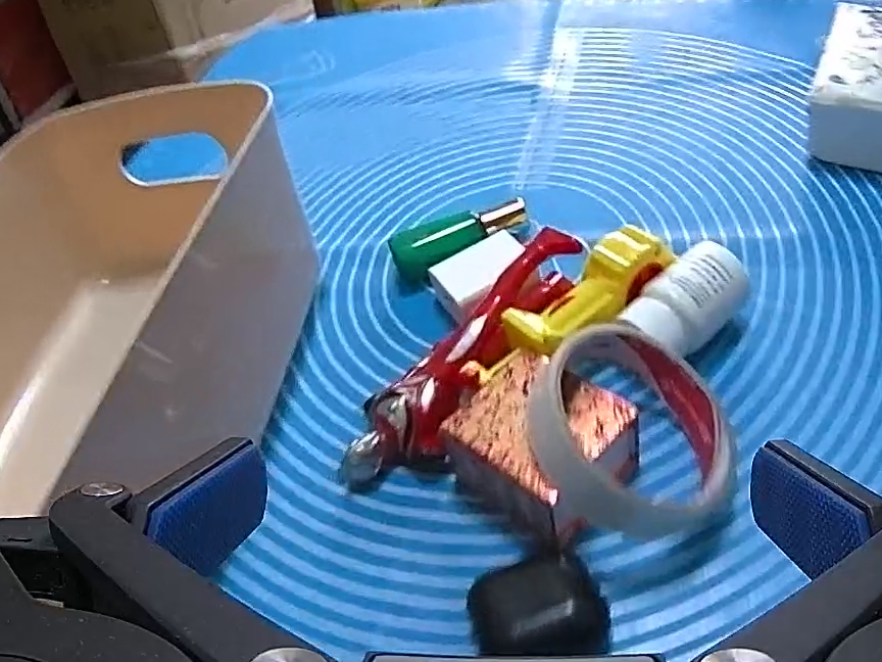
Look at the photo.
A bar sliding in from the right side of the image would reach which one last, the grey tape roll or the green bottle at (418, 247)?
the green bottle
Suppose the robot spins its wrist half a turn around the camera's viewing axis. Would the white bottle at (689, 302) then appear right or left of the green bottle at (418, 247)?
left
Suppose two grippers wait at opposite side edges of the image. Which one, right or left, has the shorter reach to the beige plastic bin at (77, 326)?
left
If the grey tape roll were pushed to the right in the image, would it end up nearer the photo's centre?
no
